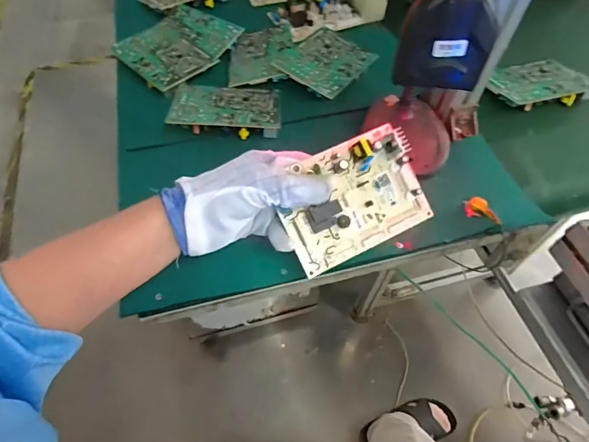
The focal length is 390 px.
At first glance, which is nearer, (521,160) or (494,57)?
(494,57)

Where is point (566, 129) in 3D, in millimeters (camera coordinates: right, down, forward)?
(360, -121, 531)

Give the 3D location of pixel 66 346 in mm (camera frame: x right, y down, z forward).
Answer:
(-166, 91, 281)

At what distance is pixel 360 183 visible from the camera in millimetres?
374

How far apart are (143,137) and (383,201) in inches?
11.97

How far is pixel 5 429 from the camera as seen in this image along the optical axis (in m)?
0.21

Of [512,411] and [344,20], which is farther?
[512,411]

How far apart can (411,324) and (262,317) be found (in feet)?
1.44

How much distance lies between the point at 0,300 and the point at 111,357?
2.832 feet

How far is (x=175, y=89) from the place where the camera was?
52.7cm

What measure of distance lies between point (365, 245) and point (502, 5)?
275 mm

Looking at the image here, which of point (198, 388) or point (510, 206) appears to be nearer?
point (510, 206)

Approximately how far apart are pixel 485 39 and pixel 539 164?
0.797ft

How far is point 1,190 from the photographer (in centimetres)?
135.6

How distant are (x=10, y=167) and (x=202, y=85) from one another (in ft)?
4.18

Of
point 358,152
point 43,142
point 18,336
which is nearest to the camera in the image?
point 18,336

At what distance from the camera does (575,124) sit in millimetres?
535

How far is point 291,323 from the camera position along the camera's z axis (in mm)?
1130

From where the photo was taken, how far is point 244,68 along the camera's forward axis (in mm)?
567

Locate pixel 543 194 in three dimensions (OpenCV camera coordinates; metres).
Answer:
(0.296, -0.031, 0.479)

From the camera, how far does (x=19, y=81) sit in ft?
5.47

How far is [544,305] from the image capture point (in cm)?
52.3

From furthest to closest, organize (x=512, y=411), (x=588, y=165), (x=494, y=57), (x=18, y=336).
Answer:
(x=512, y=411) → (x=588, y=165) → (x=494, y=57) → (x=18, y=336)
